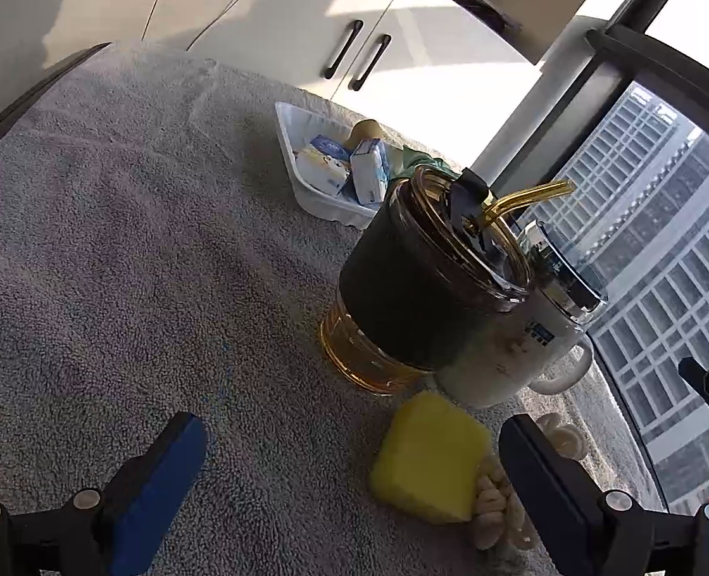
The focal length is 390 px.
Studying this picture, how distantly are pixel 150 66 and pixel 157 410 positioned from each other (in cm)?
45.9

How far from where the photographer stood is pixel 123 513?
2.35 inches

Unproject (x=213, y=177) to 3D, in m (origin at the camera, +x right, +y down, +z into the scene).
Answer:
(-0.114, -0.090, 0.293)

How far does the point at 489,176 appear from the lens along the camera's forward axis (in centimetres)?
89.9

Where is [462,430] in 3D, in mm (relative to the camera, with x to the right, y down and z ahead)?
(60, 78, 202)

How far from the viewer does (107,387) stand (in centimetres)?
14.5

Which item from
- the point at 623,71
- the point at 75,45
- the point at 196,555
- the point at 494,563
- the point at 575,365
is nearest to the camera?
the point at 196,555

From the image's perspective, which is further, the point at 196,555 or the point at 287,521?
the point at 287,521

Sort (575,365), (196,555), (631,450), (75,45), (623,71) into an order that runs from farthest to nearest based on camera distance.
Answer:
(623,71) > (75,45) > (631,450) > (575,365) > (196,555)

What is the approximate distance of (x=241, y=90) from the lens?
0.465m

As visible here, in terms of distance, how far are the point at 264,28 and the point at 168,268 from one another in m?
0.568

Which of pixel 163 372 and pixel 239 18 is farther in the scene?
pixel 239 18

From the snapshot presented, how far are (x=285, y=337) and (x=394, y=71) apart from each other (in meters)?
0.655

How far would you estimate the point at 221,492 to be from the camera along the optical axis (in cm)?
14.2

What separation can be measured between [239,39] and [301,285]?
0.559 metres

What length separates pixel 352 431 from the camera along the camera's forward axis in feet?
0.657

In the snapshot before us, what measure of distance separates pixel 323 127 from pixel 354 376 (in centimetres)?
32.8

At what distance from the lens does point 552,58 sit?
0.699 metres

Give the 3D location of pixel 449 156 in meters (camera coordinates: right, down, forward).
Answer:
(0.218, -0.306, 0.850)

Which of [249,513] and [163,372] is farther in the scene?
[163,372]

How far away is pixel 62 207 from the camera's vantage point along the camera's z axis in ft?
0.633

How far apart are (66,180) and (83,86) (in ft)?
0.609

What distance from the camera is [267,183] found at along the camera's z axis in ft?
1.073
